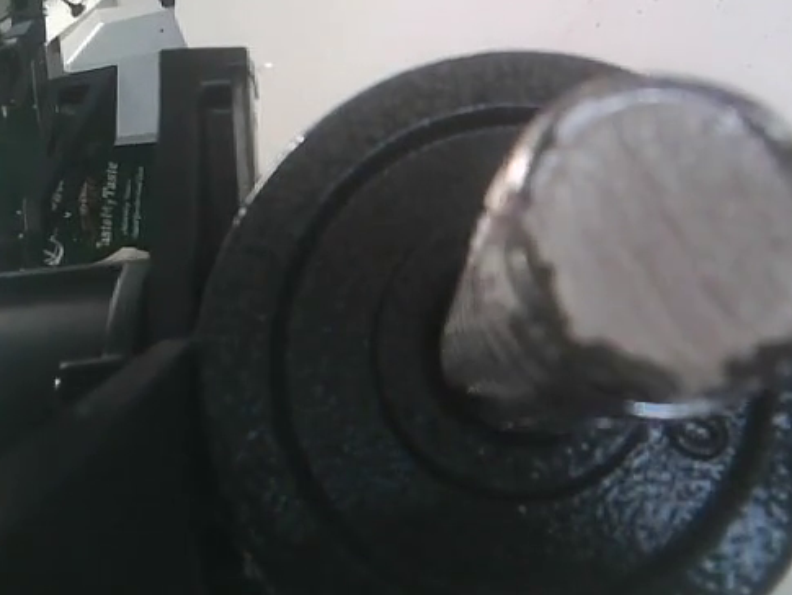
Input: How far does the camera sit from the black plate @ x=391, y=507? (in centimetres)
Output: 9.5
Input: how far left or right do the fingers have to go to be in line with the black plate @ x=391, y=507
(in centimetres) Use signs: + is right.
Output: -1.3
